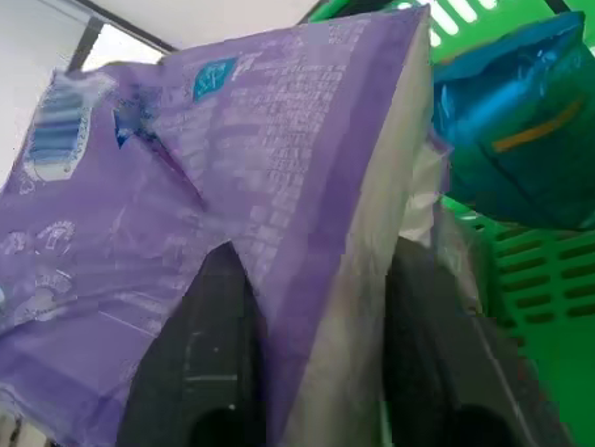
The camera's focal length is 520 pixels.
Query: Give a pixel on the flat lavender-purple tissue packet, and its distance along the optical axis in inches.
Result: (202, 239), 4.0 inches
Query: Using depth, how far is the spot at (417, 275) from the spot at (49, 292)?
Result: 3.5 inches
